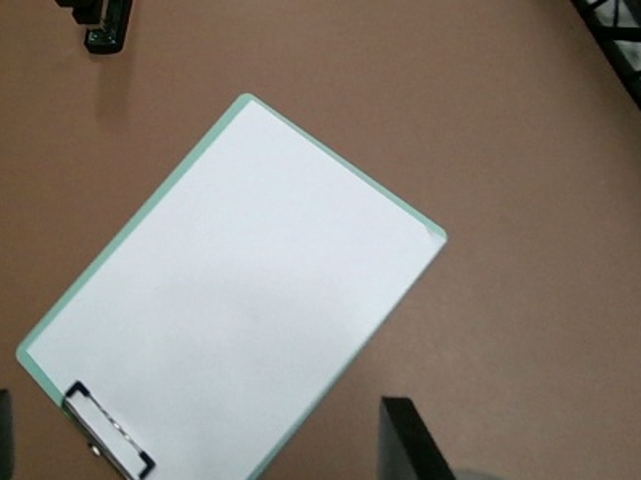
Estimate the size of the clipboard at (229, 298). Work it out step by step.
True span ≈ 30.5 cm
Endpoints: (103, 455), (342, 160)
Span in the image = √((342 − 103)² + (455 − 160)²) = 380 px
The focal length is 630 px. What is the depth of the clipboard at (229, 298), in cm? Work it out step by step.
Distance from the camera = focal length × true span ÷ span in the image = 630 × 30.5 ÷ 380 = 50.6 cm
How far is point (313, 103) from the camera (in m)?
0.555
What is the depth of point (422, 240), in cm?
49.1
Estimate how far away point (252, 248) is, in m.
0.520
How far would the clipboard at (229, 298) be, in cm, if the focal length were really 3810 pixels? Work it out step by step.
Distance from the camera = focal length × true span ÷ span in the image = 3810 × 30.5 ÷ 380 = 305.8 cm
